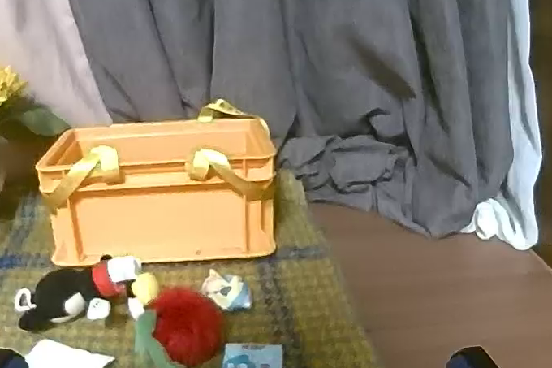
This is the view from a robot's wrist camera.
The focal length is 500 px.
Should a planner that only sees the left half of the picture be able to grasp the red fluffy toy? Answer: Yes
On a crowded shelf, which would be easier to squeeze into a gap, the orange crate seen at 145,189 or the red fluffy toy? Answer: The red fluffy toy
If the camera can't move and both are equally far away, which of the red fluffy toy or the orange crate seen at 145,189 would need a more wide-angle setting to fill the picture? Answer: The orange crate
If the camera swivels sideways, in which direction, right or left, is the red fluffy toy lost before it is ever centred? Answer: Right
